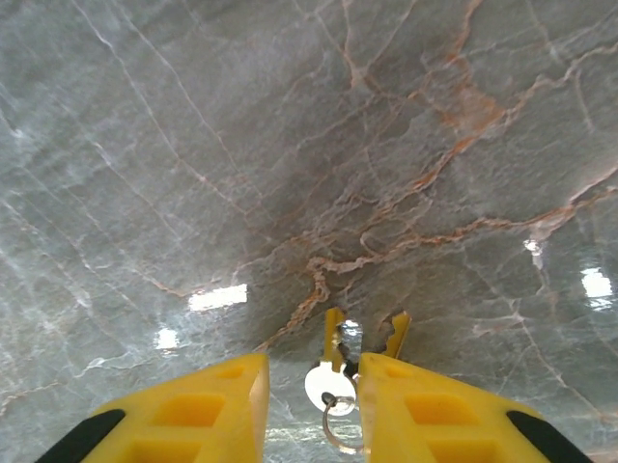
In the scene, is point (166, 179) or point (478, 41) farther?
point (166, 179)

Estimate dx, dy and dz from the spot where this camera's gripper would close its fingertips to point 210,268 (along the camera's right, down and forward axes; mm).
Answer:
(-26, -25, 1)

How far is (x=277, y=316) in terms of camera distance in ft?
0.31

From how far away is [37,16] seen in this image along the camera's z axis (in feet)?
0.27

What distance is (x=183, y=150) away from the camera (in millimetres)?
85

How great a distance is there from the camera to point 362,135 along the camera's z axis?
7.7 centimetres

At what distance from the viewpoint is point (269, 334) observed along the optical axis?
0.10 m

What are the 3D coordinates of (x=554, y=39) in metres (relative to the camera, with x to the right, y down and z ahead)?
(0.043, -0.034, 0.066)

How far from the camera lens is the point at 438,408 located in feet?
0.23

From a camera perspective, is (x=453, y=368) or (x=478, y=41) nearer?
(x=478, y=41)

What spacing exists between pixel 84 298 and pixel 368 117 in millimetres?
91

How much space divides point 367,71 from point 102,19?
0.06m

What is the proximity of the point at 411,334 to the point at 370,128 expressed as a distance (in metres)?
0.05

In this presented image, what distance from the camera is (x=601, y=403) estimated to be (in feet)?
0.29

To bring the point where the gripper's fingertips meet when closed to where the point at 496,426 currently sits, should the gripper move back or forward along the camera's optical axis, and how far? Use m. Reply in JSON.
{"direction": "back", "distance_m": 0.034}

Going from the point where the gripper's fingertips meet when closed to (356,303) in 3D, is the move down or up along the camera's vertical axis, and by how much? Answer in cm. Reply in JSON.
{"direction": "up", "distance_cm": 1.7}

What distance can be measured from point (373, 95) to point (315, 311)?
0.05 meters

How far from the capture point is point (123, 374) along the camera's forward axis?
112mm

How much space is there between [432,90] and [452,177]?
0.058 ft

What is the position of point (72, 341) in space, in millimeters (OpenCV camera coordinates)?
(-71, 34, 111)

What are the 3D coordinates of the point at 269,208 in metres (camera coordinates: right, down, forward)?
(-0.010, -0.004, 0.086)

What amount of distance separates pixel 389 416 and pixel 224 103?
2.69 inches

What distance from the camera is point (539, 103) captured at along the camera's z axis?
70mm

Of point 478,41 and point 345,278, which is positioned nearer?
point 478,41

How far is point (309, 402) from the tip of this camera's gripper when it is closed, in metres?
0.02
